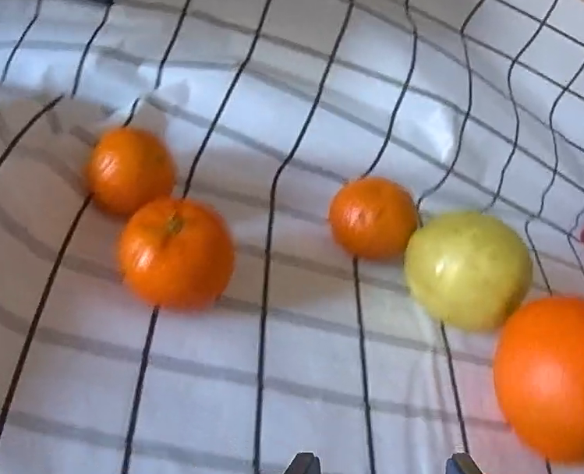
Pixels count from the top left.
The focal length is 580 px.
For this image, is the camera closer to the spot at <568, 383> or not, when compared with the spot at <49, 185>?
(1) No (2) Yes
(2) Yes
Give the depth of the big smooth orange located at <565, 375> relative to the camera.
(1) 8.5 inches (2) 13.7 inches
(1) 8.5 inches
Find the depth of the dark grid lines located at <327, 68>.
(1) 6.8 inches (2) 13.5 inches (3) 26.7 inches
(2) 13.5 inches
